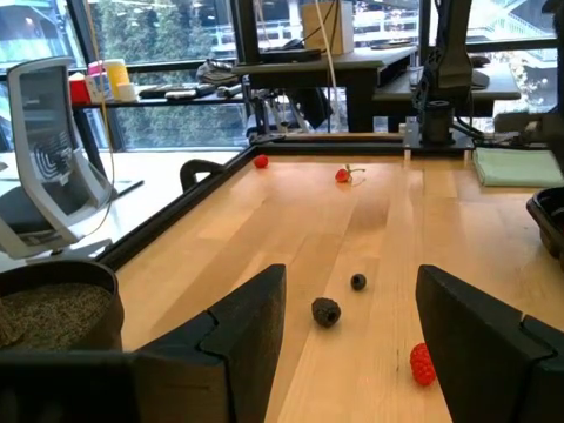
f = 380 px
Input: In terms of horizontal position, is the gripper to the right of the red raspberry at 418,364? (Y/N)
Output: N
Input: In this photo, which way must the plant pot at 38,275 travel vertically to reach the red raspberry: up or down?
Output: down
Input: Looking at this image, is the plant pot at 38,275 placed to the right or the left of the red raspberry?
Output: left
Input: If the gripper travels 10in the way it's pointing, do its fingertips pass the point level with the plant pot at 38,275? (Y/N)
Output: Y
